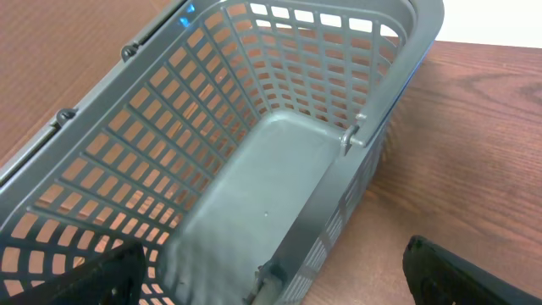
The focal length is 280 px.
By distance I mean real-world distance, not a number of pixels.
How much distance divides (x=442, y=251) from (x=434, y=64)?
54.0 cm

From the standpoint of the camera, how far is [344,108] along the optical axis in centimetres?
40.9

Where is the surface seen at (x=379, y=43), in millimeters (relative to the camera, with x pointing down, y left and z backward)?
(-111, -108, -277)

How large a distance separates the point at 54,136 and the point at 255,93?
0.949 feet

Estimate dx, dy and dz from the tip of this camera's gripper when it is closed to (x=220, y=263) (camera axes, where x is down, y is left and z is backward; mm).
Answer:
(139, 81, -333)

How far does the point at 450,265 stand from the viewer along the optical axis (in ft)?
0.236

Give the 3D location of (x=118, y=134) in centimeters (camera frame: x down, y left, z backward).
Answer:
(-2.3, 18.5, -32.7)

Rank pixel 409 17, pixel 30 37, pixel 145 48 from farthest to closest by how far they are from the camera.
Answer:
pixel 30 37 > pixel 145 48 > pixel 409 17

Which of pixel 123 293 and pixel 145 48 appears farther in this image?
pixel 145 48

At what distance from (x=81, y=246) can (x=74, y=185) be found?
89 mm

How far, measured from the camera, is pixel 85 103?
29.4 centimetres

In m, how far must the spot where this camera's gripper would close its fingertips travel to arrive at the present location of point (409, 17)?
0.219

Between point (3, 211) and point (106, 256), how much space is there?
0.939 ft

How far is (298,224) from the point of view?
159mm

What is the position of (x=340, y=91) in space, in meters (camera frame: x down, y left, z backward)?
(-0.086, -0.094, -0.381)

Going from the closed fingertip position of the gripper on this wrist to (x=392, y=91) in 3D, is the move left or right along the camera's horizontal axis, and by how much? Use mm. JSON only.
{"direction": "right", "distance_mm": 76}

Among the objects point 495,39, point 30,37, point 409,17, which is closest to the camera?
point 409,17

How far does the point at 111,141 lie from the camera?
32.4 centimetres

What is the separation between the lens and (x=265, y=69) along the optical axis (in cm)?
43.8

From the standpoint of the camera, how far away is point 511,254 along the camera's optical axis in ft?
1.125

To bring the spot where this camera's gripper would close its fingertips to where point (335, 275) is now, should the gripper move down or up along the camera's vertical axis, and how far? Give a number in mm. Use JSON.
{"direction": "down", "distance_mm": 142}

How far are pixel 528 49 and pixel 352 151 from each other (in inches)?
20.71

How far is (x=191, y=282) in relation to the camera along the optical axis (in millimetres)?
427

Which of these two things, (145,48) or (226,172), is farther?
(226,172)

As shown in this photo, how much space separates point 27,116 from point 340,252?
1.633 ft

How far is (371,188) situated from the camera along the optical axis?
0.438m
